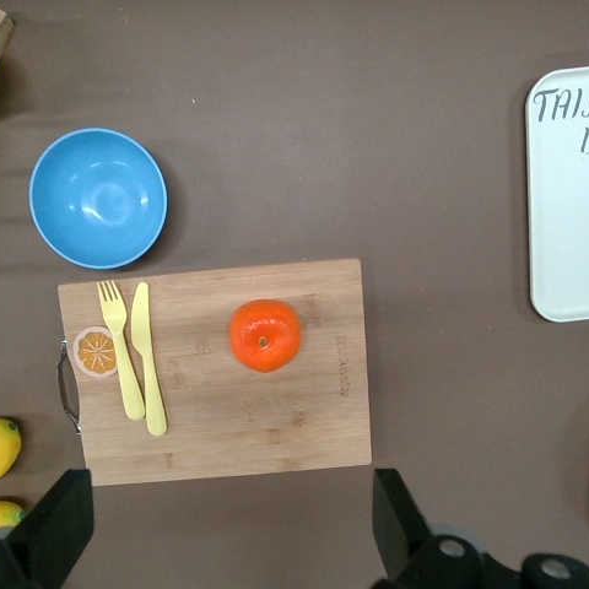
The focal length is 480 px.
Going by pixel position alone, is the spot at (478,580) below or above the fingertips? below
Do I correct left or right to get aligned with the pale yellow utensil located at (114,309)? left
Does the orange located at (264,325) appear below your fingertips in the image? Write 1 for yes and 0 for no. 0
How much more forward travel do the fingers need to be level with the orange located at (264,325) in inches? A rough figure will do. 12 inches
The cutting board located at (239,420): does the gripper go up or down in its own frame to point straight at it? down
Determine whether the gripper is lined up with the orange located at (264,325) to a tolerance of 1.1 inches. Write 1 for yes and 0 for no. 1
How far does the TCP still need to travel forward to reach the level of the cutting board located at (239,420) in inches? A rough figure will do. 14 inches
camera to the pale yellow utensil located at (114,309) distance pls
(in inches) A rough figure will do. 20 inches
